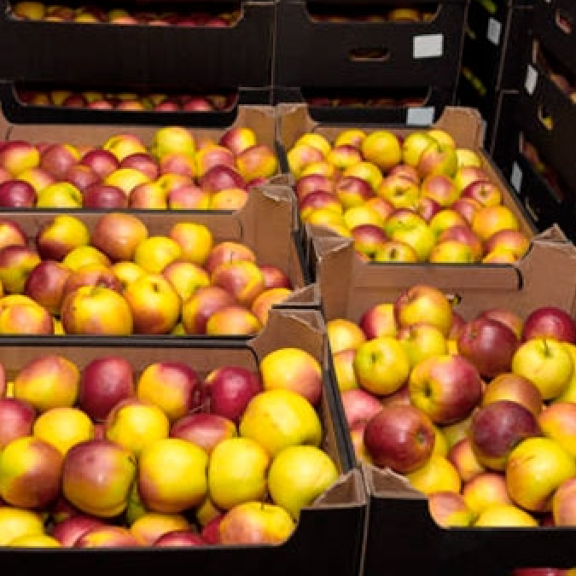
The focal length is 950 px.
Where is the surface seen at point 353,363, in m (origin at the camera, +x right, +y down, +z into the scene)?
(0.12, 0.14, 1.71)

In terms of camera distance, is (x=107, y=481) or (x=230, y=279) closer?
(x=107, y=481)

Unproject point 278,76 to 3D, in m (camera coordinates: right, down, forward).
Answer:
(-0.03, -0.65, 2.96)

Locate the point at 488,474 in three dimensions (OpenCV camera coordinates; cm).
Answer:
(33, 30, 155)

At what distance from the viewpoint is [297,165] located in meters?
2.52

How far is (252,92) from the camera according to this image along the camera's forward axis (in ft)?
9.73

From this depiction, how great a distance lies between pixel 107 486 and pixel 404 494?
422mm

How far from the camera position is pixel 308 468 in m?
1.35

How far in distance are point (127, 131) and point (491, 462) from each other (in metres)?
1.48

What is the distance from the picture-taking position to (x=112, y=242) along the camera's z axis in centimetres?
197

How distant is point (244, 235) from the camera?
2.08 m

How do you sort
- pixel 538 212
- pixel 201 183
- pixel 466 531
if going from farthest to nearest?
pixel 538 212, pixel 201 183, pixel 466 531

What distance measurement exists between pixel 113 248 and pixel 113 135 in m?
0.71

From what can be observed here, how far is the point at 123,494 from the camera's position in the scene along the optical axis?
1.36 meters

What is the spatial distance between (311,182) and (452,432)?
893 mm

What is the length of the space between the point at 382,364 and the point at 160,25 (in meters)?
1.62

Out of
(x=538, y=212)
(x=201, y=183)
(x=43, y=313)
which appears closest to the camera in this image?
(x=43, y=313)

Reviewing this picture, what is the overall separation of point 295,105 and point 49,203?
0.82 meters

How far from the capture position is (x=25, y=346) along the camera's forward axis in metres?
1.56

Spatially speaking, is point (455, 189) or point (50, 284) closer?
point (50, 284)

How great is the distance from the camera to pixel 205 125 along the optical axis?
2844mm

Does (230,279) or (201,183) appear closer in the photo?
(230,279)

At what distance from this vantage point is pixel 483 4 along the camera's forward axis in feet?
11.2
